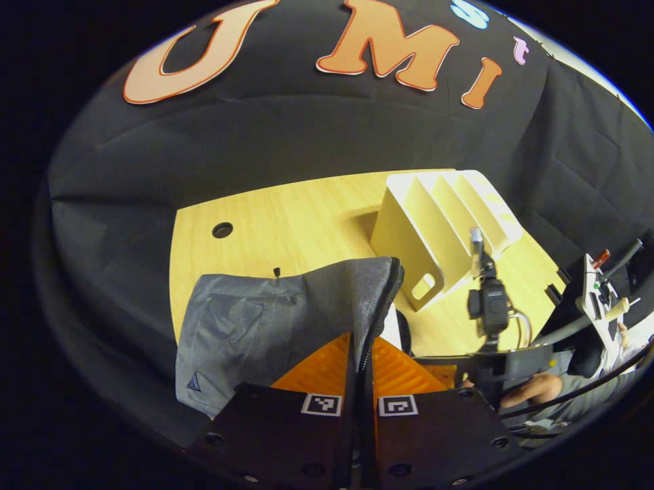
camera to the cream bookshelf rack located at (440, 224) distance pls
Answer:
393 mm
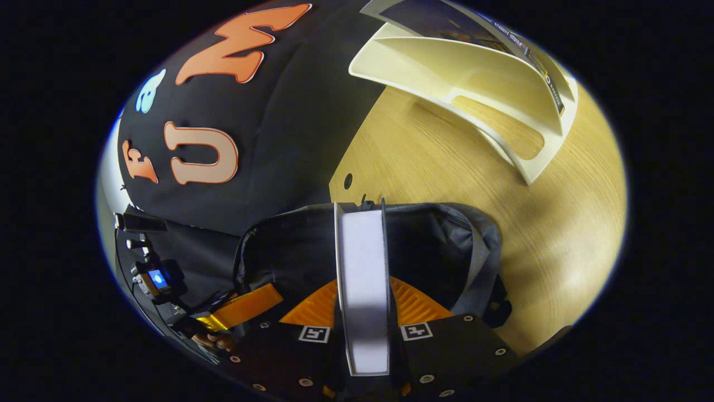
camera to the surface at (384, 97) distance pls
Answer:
425 mm
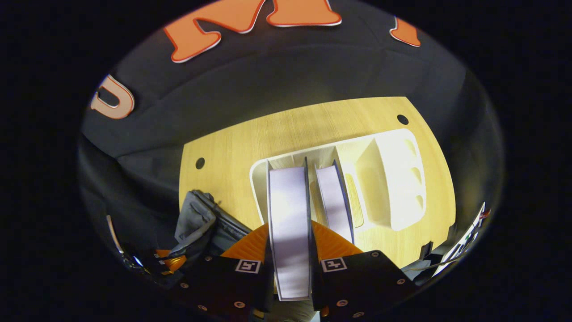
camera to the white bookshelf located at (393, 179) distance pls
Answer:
209 mm
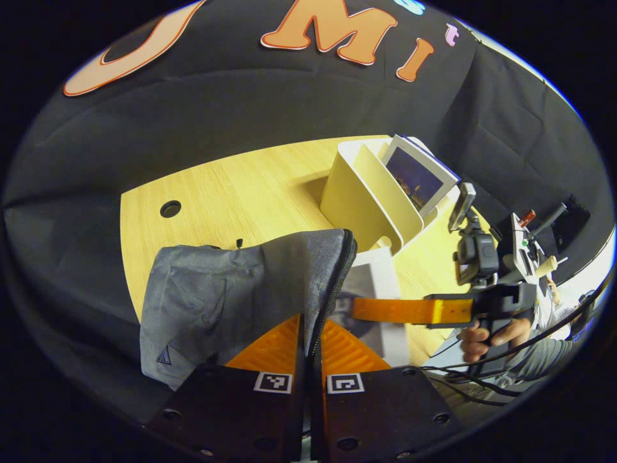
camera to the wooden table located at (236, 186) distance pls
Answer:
495 mm
